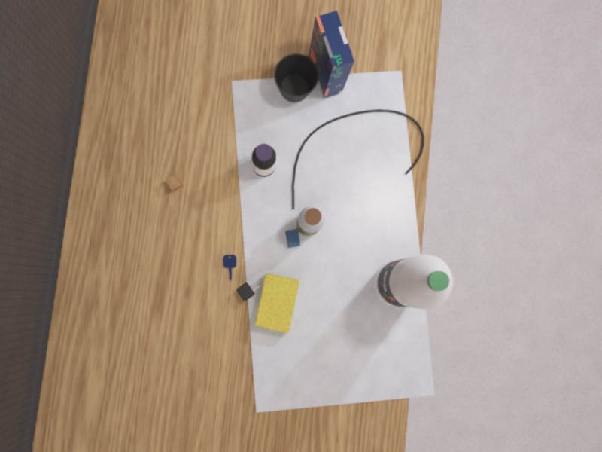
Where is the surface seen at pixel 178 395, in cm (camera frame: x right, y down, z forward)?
(-23.3, 32.4, 118.3)

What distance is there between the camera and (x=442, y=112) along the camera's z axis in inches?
79.09

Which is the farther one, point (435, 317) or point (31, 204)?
point (435, 317)

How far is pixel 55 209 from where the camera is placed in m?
1.182

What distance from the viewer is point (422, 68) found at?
127.9 centimetres

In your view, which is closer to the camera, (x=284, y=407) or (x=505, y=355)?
(x=284, y=407)

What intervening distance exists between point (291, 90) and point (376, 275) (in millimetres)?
408

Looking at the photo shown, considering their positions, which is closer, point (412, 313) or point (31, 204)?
point (31, 204)

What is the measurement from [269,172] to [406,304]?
37.6 centimetres

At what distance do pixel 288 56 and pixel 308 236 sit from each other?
34.7cm

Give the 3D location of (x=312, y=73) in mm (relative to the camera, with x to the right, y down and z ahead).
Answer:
(23, -297, 1209)

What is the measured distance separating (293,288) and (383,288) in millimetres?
173

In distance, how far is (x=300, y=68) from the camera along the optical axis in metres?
1.231

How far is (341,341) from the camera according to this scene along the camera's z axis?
1.208m

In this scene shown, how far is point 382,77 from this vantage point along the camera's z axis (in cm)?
126.9

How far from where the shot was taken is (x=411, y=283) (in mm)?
967

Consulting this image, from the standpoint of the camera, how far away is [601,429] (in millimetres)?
1931
